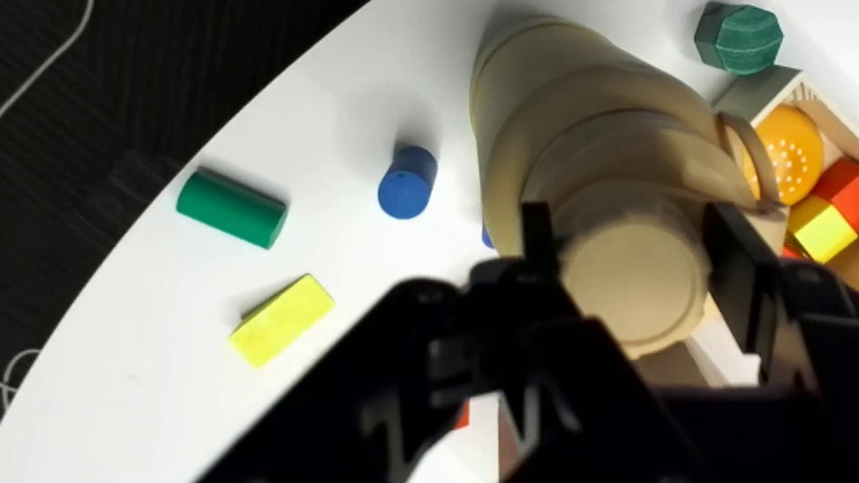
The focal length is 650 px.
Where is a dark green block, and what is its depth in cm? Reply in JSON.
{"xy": [738, 37], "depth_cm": 37.0}
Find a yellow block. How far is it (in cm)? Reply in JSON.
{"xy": [282, 320], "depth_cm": 43.5}
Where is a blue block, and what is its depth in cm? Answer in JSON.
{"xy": [405, 186], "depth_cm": 36.7}
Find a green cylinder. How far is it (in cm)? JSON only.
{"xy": [232, 208], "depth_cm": 40.4}
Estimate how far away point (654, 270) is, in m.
0.156
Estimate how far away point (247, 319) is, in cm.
44.0
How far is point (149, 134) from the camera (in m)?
1.198
